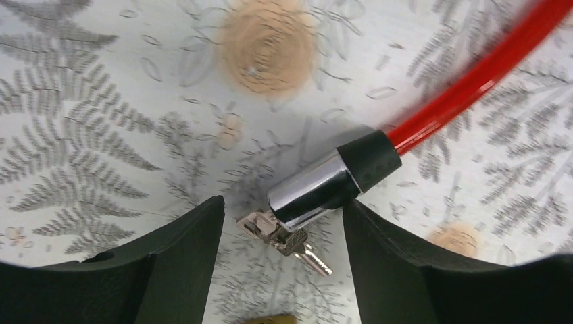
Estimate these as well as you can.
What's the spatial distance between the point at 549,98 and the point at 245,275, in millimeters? 176 mm
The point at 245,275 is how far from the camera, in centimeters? 16.8 cm
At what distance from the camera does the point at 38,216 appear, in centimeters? 16.7 cm
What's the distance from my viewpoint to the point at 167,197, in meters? 0.158 m
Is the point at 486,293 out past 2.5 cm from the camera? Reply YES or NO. YES
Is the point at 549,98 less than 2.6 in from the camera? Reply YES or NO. NO
